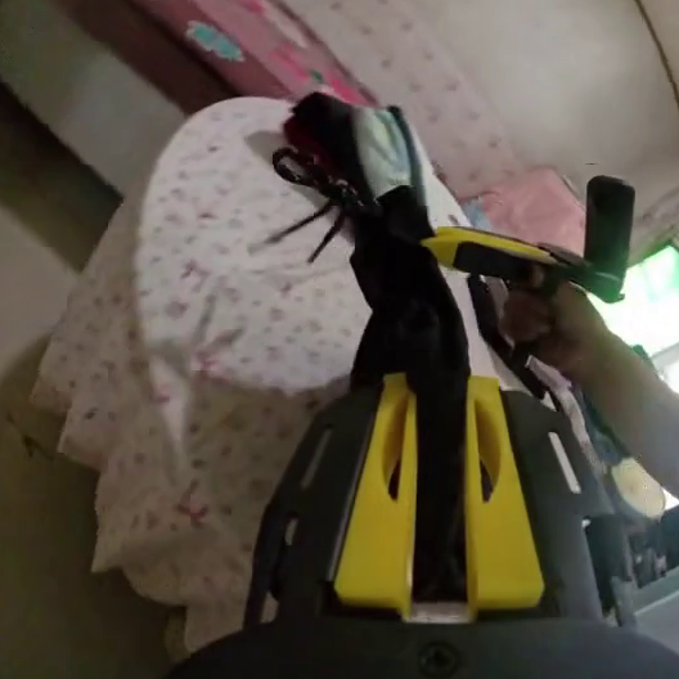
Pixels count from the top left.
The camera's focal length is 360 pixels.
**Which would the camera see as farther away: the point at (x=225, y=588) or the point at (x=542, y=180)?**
point at (x=542, y=180)

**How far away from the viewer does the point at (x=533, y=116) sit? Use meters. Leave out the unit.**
2.445

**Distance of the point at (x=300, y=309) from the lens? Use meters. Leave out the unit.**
0.436

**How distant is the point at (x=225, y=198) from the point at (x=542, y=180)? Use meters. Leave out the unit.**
3.026

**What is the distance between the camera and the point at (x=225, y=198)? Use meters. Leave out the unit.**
0.436

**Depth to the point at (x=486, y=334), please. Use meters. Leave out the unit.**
0.954

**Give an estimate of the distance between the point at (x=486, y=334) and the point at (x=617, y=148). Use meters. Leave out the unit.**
3.135

